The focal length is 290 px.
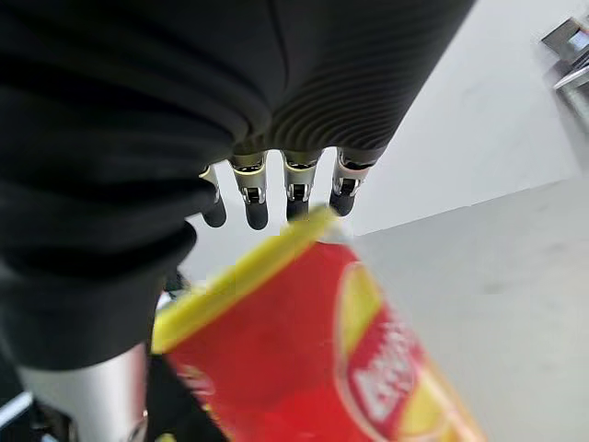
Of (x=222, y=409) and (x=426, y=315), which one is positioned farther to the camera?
(x=426, y=315)

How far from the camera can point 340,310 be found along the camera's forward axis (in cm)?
9.7

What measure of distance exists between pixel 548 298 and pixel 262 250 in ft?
1.15

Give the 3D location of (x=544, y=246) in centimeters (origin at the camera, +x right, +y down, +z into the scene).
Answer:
(34.0, 1.3, 37.1)

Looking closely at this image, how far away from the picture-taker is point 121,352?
0.07 meters

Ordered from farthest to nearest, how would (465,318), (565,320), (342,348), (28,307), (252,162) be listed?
(465,318)
(565,320)
(252,162)
(342,348)
(28,307)

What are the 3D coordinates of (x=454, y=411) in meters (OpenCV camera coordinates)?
(0.067, 0.067, 0.111)

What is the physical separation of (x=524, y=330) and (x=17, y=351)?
37.6 centimetres

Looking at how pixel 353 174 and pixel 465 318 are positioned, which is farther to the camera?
pixel 465 318

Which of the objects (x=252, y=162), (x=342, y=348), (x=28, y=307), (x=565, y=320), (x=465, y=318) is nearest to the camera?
(x=28, y=307)

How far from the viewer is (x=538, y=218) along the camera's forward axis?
1.415 feet

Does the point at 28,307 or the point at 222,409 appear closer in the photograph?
the point at 28,307

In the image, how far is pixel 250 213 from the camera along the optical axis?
17.2 centimetres

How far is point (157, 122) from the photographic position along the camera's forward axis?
0.157ft

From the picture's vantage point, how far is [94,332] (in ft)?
0.22

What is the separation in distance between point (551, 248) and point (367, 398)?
0.41 meters

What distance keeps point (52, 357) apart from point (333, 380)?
0.08m

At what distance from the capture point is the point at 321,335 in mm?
96

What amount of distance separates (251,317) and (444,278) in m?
0.43

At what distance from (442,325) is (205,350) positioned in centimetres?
35.0

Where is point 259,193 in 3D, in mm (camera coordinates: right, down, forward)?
(-11, -23, 156)

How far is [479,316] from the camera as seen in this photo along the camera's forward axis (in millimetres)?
335

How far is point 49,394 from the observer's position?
0.07m
